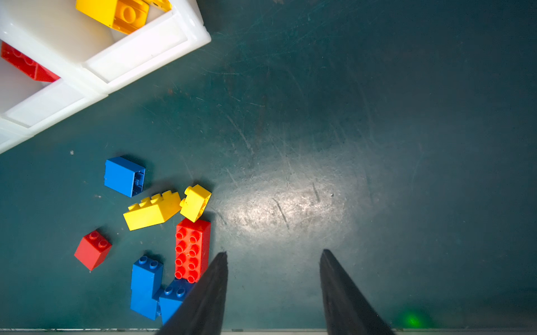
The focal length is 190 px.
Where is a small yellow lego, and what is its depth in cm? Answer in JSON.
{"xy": [194, 203], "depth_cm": 20.4}
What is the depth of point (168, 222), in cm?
23.5
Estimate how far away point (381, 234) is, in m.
0.186
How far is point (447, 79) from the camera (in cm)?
15.2
